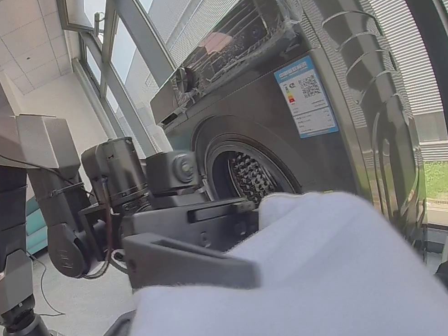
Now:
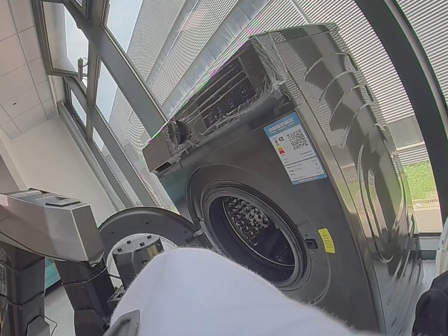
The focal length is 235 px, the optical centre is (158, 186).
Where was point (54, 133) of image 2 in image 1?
[67, 90]
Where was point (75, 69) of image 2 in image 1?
[91, 25]
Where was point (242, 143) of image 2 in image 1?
[251, 91]
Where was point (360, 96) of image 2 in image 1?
[381, 61]
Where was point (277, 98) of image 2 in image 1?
[290, 39]
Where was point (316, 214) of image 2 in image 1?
[323, 172]
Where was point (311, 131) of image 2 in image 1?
[324, 79]
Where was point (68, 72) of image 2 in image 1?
[85, 27]
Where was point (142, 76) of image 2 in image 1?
[161, 37]
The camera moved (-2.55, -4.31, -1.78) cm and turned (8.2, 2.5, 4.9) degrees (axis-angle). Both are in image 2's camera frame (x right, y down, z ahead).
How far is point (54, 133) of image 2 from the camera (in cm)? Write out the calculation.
Match in image 1: (67, 90)
Lens distortion: too large to triangulate
Depth ≈ 440.4 cm
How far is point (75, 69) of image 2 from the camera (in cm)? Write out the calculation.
Match in image 1: (91, 25)
Lens distortion: too large to triangulate
Depth ≈ 296.9 cm
